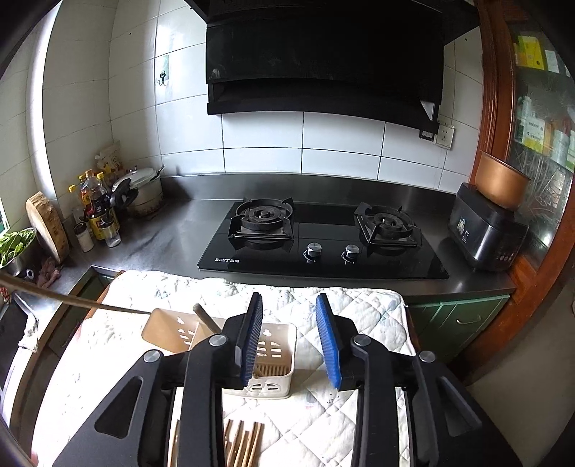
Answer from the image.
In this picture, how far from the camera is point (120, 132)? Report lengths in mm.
Approximately 773mm.

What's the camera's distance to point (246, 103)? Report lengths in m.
Approximately 0.667m.

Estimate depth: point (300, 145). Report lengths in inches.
Approximately 31.9in.

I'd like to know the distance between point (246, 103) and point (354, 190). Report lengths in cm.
Approximately 55.0cm.

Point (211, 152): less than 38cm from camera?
No.

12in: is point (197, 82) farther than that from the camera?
Yes.

